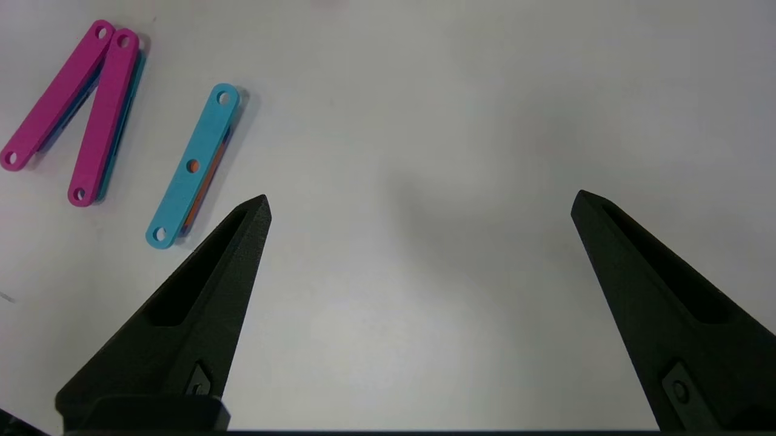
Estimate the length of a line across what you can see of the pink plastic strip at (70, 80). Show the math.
Real size ≈ 12.8 cm
Edge pixels: (6, 169), (110, 25)
Size in pixels = √((110 - 6)² + (169 - 25)²) = 178 px
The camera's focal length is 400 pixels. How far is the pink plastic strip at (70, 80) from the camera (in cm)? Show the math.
Distance from the camera = focal length × real size / size in pixels = 400 × 12.8 / 178 = 28.8 cm
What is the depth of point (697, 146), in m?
0.229
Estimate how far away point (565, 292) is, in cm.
23.2
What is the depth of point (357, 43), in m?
0.263
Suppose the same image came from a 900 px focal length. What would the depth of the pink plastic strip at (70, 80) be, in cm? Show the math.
Distance from the camera = focal length × real size / size in pixels = 900 × 12.8 / 178 = 64.7 cm
